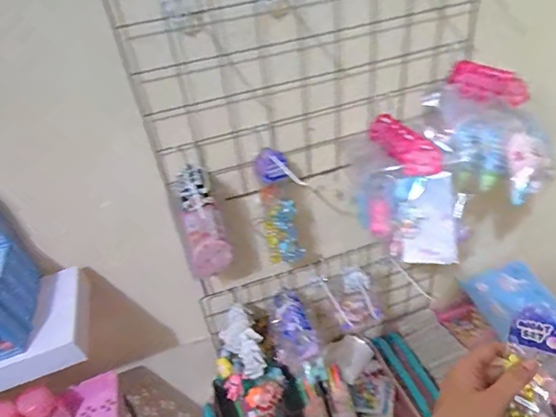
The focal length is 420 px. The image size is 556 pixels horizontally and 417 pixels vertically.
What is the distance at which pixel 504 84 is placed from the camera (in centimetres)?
56.5

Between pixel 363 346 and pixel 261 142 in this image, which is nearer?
pixel 261 142

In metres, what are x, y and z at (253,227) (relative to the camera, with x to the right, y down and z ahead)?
(-0.042, 0.032, 0.722)

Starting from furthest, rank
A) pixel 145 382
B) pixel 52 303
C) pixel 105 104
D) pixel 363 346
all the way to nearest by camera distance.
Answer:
pixel 363 346, pixel 145 382, pixel 52 303, pixel 105 104

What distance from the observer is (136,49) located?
20.38 inches

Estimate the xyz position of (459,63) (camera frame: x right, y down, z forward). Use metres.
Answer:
(0.284, -0.227, 0.660)

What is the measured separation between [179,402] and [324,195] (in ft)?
1.80

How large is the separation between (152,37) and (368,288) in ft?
1.91

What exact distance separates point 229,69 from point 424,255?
0.38m

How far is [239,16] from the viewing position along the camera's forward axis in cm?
53.2

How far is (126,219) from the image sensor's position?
0.64 meters

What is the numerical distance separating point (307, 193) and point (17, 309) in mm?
455

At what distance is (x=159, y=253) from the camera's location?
743mm

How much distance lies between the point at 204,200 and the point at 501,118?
16.61 inches

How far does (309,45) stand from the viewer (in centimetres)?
59.0

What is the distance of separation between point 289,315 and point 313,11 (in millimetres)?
487

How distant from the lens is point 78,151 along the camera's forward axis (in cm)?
43.7

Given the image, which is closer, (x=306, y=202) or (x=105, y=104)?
(x=105, y=104)

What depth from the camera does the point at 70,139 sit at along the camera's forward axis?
1.332 ft

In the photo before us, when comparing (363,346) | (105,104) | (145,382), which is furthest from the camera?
(363,346)

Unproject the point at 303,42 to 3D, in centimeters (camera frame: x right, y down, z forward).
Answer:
(3.6, -23.0, 58.4)

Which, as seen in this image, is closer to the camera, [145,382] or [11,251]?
[11,251]

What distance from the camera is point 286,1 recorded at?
0.54m
